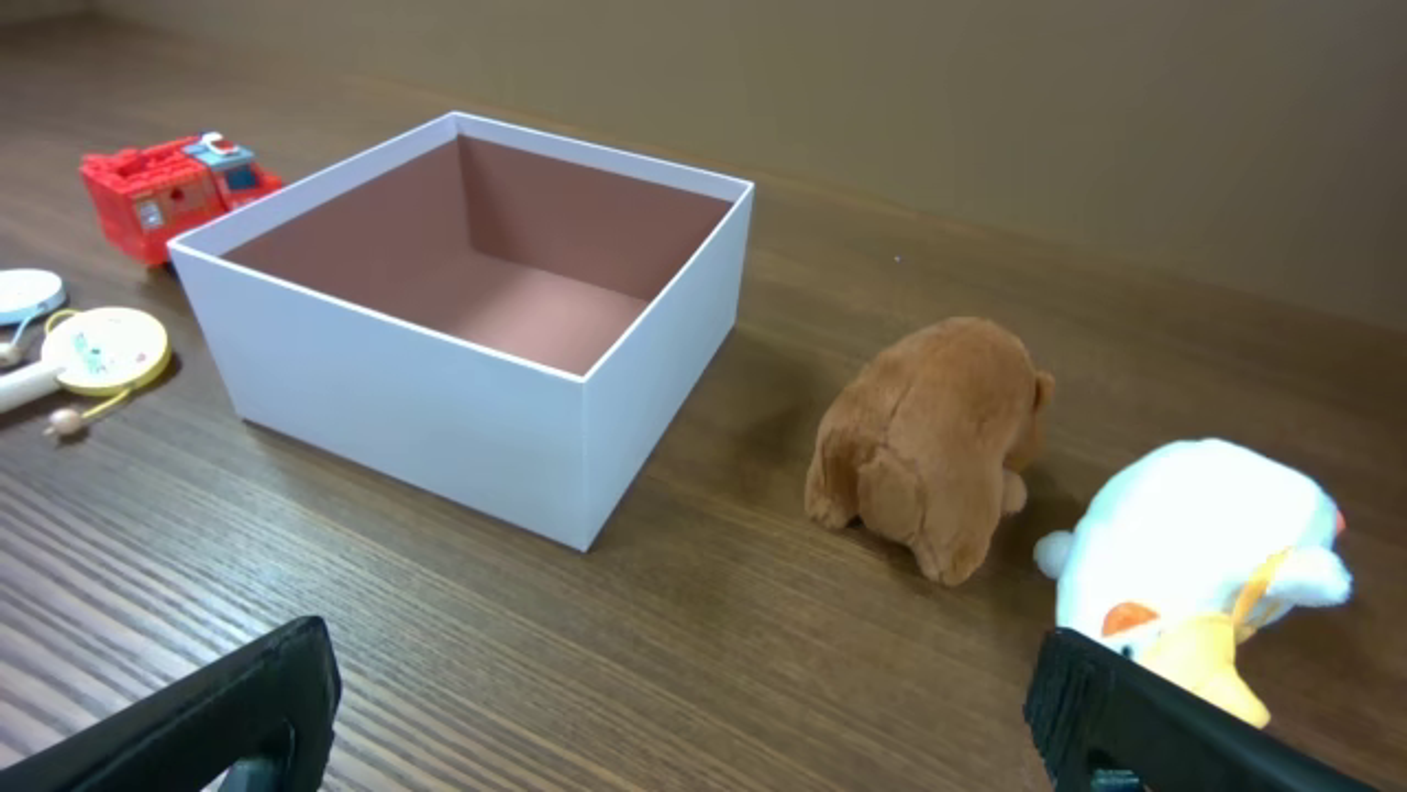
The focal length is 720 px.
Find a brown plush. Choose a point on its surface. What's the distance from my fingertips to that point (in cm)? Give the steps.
Where the fingertips would meet: at (695, 655), depth ≈ 9.5 cm
Brown plush: at (928, 441), depth ≈ 26.6 cm
Ahead = object depth - fingertip depth = 26.6 - 9.5 = 17.1 cm
Right of the fingertips ≈ 8.7 cm
Down from the fingertips ≈ -1.7 cm
Straight-line distance = sqrt(ahead^2 + right^2 + down^2) = sqrt(17.1^2 + 8.7^2 + (-1.7)^2) = 19.3 cm
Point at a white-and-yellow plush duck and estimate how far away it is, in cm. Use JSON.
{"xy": [1199, 559], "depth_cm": 22.3}
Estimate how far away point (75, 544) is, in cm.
27.6
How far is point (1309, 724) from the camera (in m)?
0.26
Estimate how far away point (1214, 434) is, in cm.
39.3
